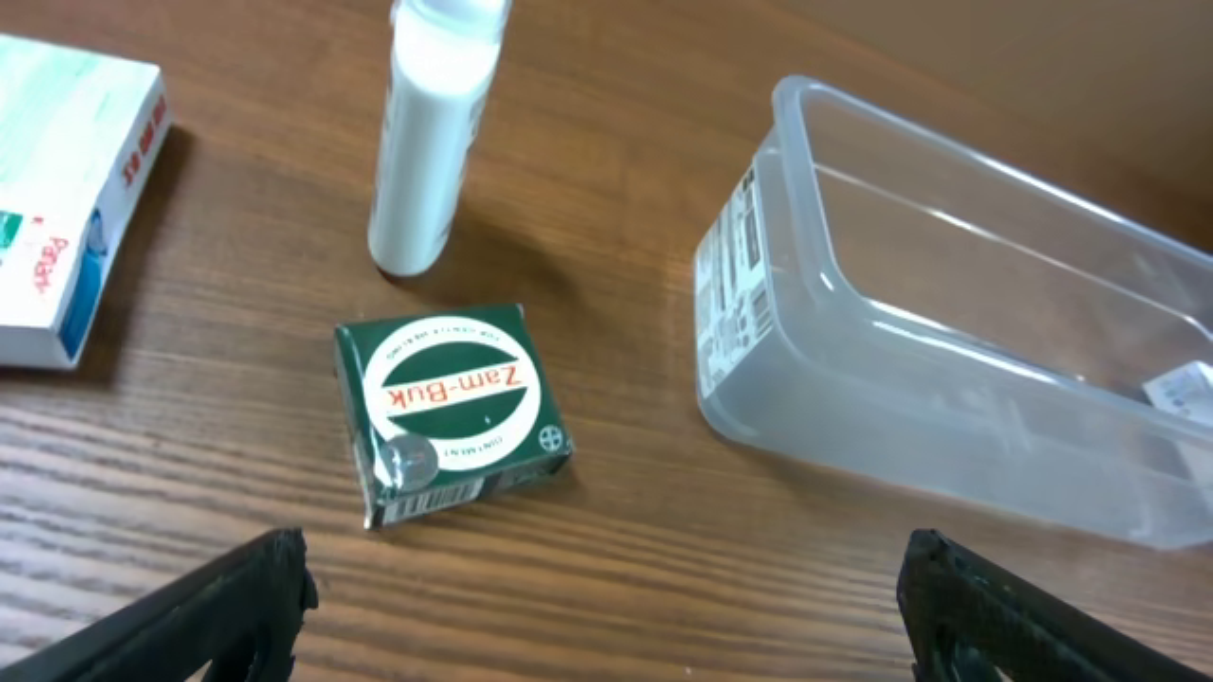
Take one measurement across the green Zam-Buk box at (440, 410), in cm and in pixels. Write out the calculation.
Real size ≈ 6.1 cm
Edge pixels: (351, 428), (548, 390)
Apparent size = √((548 − 351)² + (428 − 390)²) = 201 px
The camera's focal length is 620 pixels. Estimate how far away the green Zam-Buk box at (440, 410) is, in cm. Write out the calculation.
Depth = focal length × real size ÷ apparent size = 620 × 6.1 ÷ 201 = 18.8 cm
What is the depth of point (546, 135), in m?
0.33
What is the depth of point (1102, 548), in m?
0.31
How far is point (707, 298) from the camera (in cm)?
27.7
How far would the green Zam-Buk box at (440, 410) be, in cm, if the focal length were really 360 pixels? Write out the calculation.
Depth = focal length × real size ÷ apparent size = 360 × 6.1 ÷ 201 = 10.9 cm
